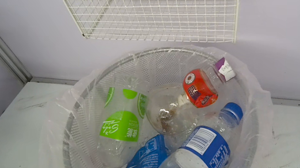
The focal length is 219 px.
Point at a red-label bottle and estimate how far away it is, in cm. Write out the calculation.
Pixel: (199, 89)
Edge pixels: (186, 95), (232, 72)
Size in the image = √((232 - 186)² + (95 - 72)²) = 51 px
True size ≈ 7.5 cm
Distance = focal length × true size / size in the image = 219 × 7.5 / 51 = 32.2 cm
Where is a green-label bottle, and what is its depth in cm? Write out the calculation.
Pixel: (121, 126)
Edge pixels: (100, 128), (138, 134)
Size in the image = √((138 - 100)² + (134 - 128)²) = 38 px
True size ≈ 5.9 cm
Distance = focal length × true size / size in the image = 219 × 5.9 / 38 = 34.0 cm
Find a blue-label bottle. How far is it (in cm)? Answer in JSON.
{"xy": [204, 153], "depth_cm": 25.4}
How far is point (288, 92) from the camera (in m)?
0.632
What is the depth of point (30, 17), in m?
0.618
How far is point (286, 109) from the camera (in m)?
0.608
